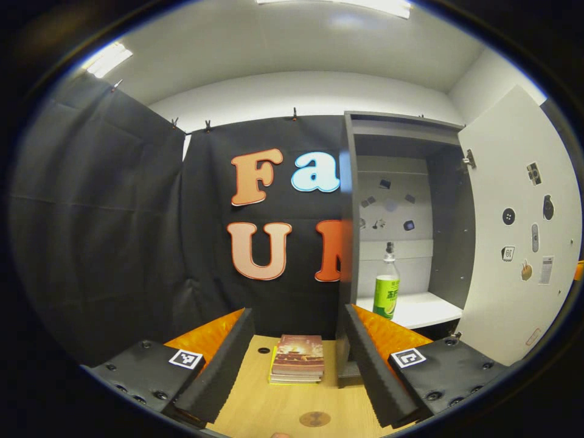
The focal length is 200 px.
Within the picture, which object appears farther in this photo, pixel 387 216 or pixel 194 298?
pixel 194 298

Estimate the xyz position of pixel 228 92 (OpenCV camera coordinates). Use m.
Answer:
(-0.704, -1.553, 1.610)

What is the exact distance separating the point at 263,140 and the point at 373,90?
155.8 centimetres

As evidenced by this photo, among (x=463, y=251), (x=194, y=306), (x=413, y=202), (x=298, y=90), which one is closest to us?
(x=463, y=251)

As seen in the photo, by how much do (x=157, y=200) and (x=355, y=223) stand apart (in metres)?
0.918

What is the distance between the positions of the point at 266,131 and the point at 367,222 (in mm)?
804

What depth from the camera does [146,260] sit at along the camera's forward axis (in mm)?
686

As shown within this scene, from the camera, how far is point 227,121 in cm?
111.2

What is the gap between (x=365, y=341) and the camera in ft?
0.294

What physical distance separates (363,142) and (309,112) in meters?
0.689

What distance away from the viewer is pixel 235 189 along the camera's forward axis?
3.261 feet

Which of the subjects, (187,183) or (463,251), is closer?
(463,251)

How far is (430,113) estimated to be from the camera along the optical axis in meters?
1.440

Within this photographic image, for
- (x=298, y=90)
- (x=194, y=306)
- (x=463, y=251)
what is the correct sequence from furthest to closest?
(x=298, y=90) > (x=194, y=306) > (x=463, y=251)

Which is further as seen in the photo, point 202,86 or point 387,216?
point 202,86

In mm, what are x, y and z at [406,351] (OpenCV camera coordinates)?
(57, 76, 63)

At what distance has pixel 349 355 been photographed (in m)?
0.376

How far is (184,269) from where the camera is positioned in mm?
931

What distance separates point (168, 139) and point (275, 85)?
4.421ft

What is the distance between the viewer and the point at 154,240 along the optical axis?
0.764m

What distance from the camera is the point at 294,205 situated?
0.911 meters

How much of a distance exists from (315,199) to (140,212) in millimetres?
829

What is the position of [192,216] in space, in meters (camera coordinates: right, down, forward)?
(-0.551, -0.014, 0.978)
